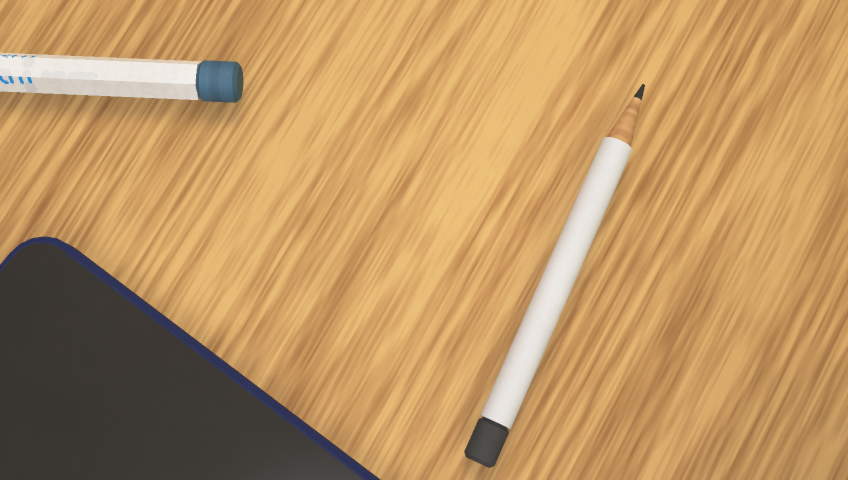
**Need depth of the pen at (x=553, y=289) from the camera. [mm] A rough figure will do. Answer in a sentence.**
I'd estimate 250 mm.

**What's the as-the-crow-flies distance from point (x=187, y=351) to the pen at (x=553, y=289)? [mm] A rough figure will do. Tell me briefly.**
approx 94 mm

**how far is it point (x=392, y=302) to point (x=456, y=353)
[mm] A rough figure will do. Answer in a sentence.**
The distance is about 21 mm.

**How far from the camera would you say point (x=8, y=297) is? [mm] A rough figure will do. Tell me briefly.**
About 250 mm.

**Give me the depth of point (x=202, y=76). [mm] A rough figure will do. Answer in a sentence.**
Its depth is about 259 mm.

**Let me know the depth of point (x=143, y=469). [mm] A rough figure will do. Tell me briefly.**
Around 242 mm.

**Depth of point (x=392, y=302) from the viewer? [mm] A rough figure will do. Tell me briefly.**
Estimated at 258 mm.

**depth of point (x=456, y=353)
[mm] A rough figure will do. Answer in a sentence.**
I'd say 255 mm.

